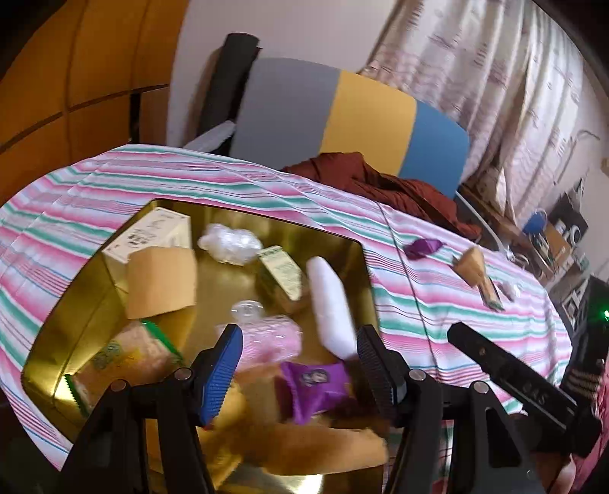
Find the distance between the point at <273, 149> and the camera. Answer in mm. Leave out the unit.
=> 896
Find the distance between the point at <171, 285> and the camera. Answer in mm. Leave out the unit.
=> 182
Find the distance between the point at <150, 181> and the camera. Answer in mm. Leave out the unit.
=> 362
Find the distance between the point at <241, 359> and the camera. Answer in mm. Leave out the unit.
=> 158
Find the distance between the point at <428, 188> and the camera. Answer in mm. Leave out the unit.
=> 638
